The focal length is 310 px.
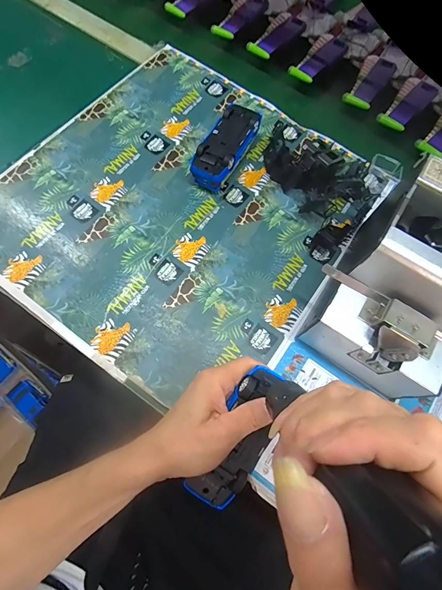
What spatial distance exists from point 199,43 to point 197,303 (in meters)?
0.501

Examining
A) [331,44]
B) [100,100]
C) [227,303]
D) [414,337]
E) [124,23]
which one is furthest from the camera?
[124,23]

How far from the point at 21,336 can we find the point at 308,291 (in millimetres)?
1076

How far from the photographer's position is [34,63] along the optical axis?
502 millimetres

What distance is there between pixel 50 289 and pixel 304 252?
12.58 inches

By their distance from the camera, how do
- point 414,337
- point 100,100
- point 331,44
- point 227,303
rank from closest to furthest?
point 414,337
point 227,303
point 100,100
point 331,44

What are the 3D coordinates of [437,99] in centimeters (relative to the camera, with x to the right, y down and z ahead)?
(34.8, -31.4, 50.6)

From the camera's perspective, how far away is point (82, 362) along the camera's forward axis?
0.825 metres

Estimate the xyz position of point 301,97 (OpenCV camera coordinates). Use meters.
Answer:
(0.140, -0.346, 0.550)

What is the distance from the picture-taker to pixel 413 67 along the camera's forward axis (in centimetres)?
52.3

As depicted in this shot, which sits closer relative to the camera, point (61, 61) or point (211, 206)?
point (211, 206)

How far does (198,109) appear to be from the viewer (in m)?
0.488

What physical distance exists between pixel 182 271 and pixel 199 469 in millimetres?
223

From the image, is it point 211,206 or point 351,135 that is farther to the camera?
point 351,135

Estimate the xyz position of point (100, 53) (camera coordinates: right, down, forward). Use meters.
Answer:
(-0.199, -0.399, 0.520)

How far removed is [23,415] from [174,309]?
443 millimetres

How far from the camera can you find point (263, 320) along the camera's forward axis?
0.380 meters

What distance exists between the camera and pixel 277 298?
390 millimetres

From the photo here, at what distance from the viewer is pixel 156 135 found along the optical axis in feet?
1.525

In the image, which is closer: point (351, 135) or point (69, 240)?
point (69, 240)

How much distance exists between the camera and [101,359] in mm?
352

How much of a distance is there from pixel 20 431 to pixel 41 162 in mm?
504

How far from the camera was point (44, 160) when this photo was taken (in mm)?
437
